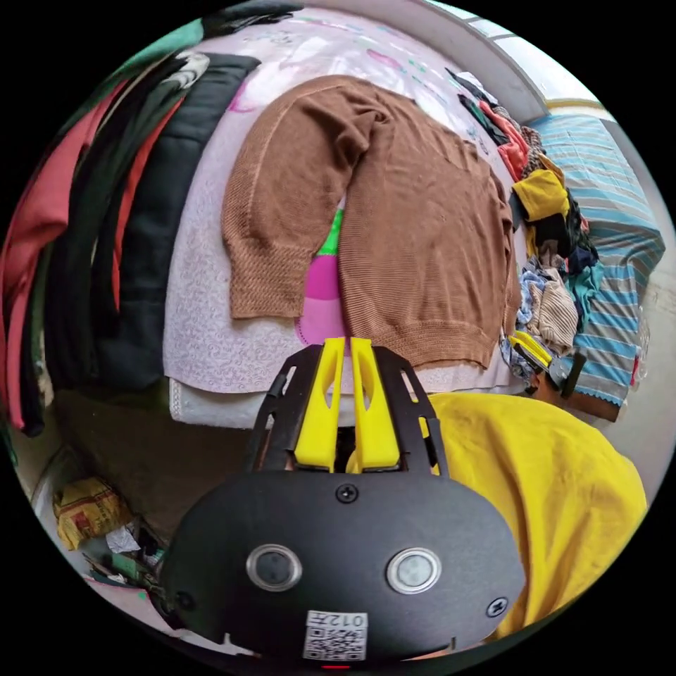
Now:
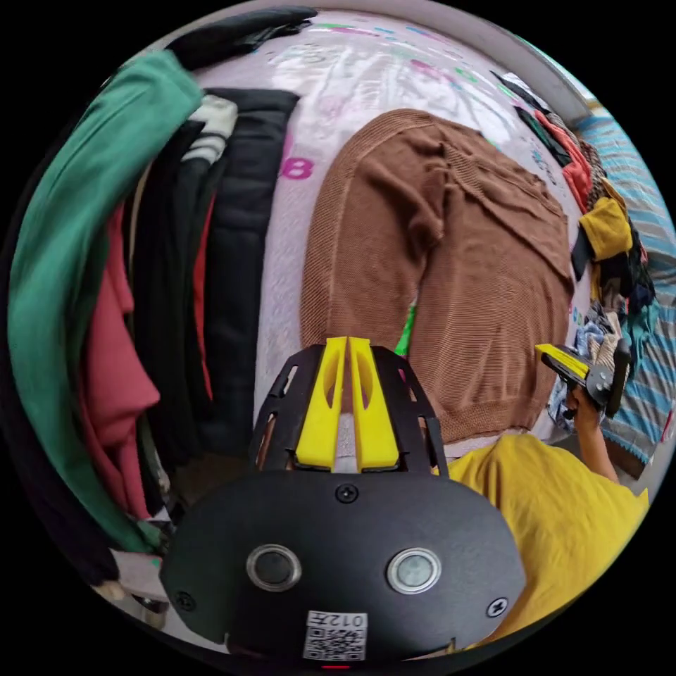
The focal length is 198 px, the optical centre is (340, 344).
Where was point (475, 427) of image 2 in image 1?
[427, 353]
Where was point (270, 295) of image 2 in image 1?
[197, 193]
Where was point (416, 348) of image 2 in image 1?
[347, 246]
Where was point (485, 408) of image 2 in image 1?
[434, 329]
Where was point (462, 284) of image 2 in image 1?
[391, 198]
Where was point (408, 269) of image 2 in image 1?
[335, 175]
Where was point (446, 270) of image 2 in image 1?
[373, 181]
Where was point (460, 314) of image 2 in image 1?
[391, 223]
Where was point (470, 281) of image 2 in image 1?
[398, 197]
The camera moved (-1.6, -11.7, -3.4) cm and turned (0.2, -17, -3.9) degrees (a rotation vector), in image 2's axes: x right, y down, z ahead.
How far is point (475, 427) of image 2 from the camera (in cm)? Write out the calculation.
Match in image 1: (427, 353)
Lens distortion: too large to triangulate
Estimated depth ≈ 27.4 cm
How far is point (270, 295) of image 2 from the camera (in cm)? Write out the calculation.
Match in image 1: (197, 193)
Lens distortion: too large to triangulate
Estimated depth ≈ 21.7 cm
